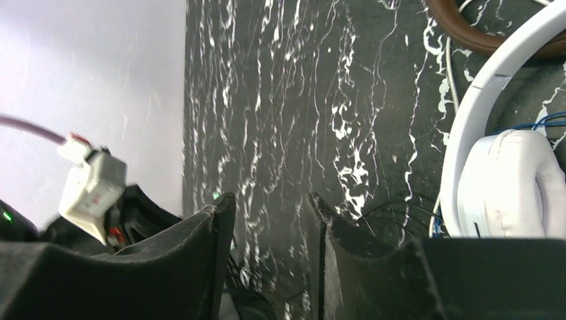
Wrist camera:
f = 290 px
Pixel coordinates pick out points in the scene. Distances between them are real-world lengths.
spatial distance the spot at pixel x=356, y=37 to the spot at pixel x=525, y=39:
0.188 m
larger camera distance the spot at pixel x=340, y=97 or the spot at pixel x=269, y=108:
The spot at pixel x=269, y=108
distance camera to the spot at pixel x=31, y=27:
0.602 m
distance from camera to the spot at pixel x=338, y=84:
0.343 m
